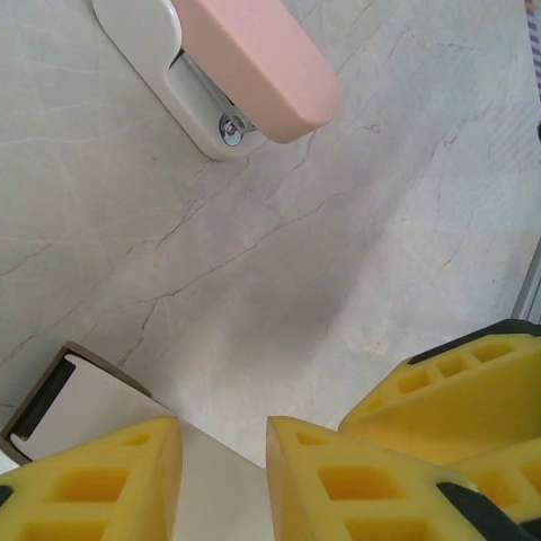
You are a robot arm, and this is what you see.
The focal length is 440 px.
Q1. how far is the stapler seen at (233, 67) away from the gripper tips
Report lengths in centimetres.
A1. about 8.9 cm

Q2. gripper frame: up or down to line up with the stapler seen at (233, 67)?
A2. up

